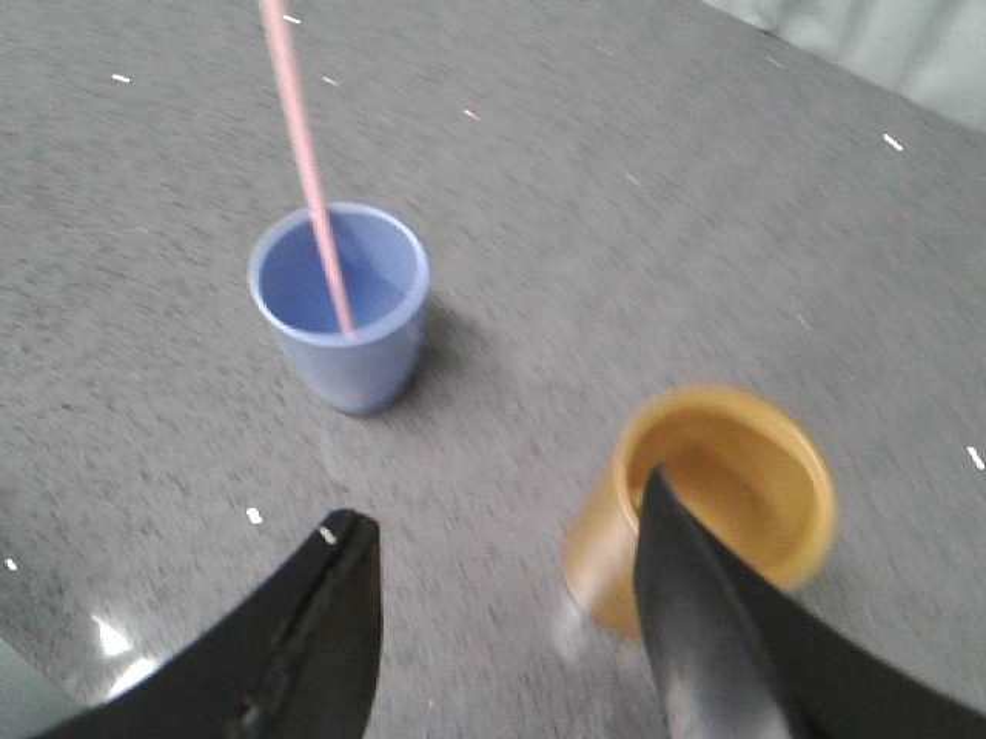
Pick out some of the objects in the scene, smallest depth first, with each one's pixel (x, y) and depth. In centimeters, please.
pink straw: [282, 53]; 31.9 cm
orange cup: [740, 464]; 32.6 cm
blue cup: [385, 268]; 39.3 cm

